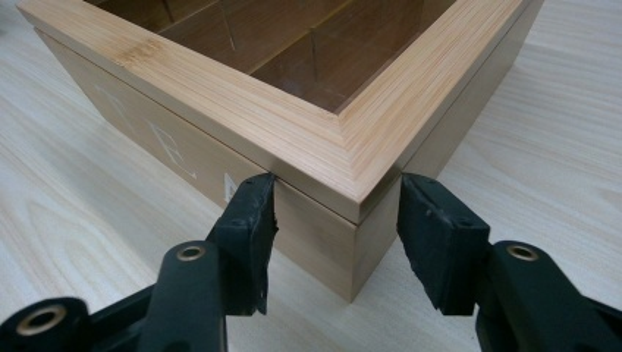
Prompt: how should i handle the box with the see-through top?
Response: hold it steady and level, and avoid pressing on the clear panel.

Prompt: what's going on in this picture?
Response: a black two-fingered gripper is positioned around the corner of a light wooden box with a clear window in its top, sitting on a pale wood-grain surface.

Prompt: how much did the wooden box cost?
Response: can't tell from the photo

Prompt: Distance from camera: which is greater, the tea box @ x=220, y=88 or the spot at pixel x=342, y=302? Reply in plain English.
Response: The spot at pixel x=342, y=302, I'd say.

